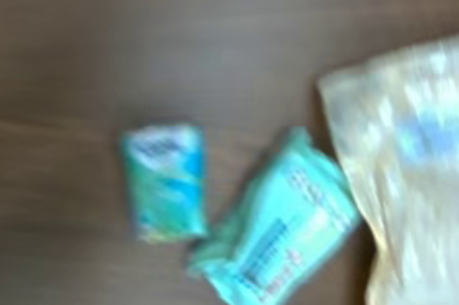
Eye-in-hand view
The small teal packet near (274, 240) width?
7.1 centimeters

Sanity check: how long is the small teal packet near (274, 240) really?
11.8 centimeters

